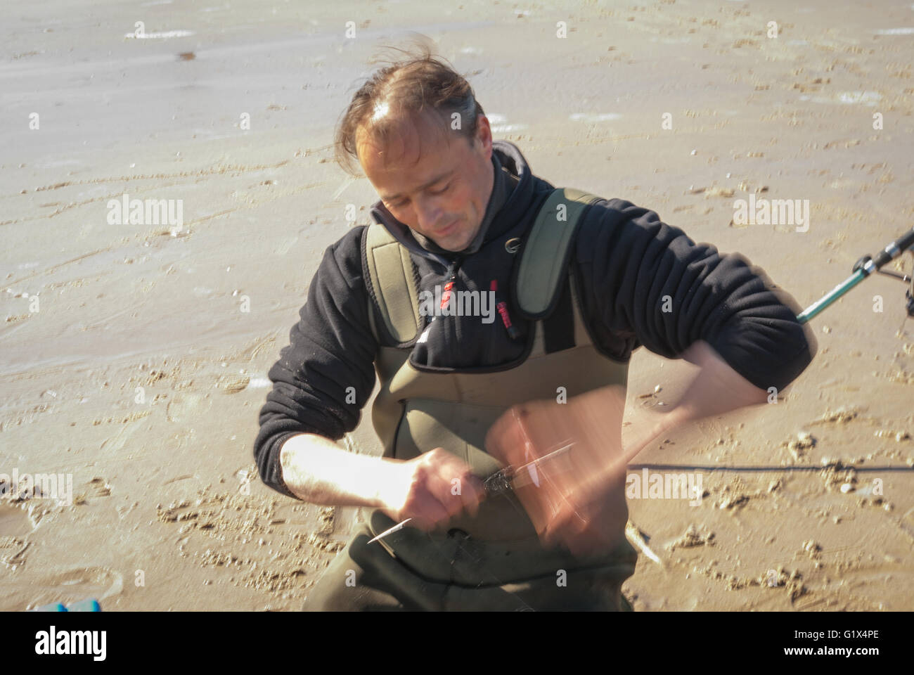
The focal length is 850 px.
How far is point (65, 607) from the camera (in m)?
2.072
